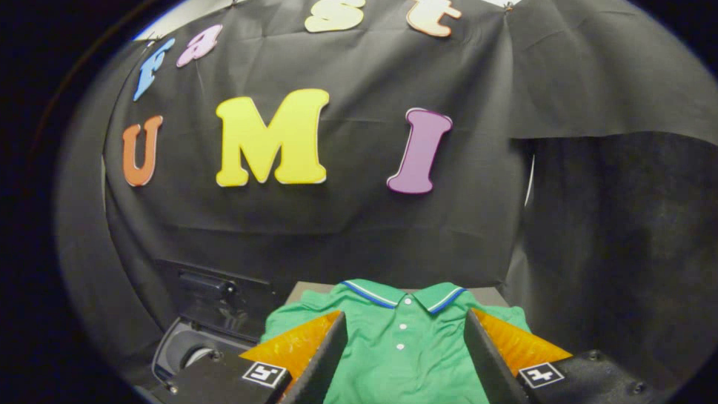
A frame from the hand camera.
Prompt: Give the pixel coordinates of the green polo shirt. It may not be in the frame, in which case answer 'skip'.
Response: (x=404, y=366)

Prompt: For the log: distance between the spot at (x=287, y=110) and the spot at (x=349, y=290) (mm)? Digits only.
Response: 566

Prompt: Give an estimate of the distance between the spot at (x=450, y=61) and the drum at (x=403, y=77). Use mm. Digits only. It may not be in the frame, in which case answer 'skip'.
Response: skip

